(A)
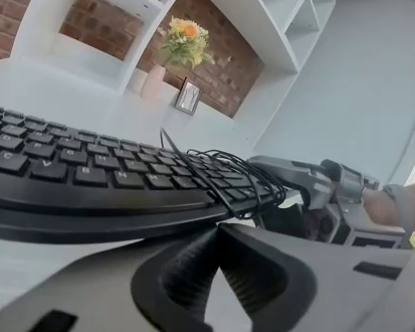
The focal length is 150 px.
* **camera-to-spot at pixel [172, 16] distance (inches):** 18.1
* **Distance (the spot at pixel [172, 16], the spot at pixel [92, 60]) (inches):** 14.8
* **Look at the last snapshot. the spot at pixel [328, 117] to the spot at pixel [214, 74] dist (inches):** 29.9
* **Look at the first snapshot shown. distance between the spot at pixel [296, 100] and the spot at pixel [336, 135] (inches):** 14.5
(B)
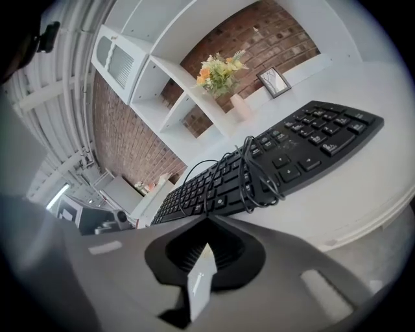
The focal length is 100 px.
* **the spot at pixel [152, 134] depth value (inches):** 34.9
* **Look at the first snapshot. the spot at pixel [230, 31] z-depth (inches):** 24.6
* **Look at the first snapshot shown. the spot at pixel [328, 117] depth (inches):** 30.0
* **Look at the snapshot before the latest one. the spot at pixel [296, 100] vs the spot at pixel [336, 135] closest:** spot at pixel [336, 135]
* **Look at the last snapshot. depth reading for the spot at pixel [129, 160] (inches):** 52.9
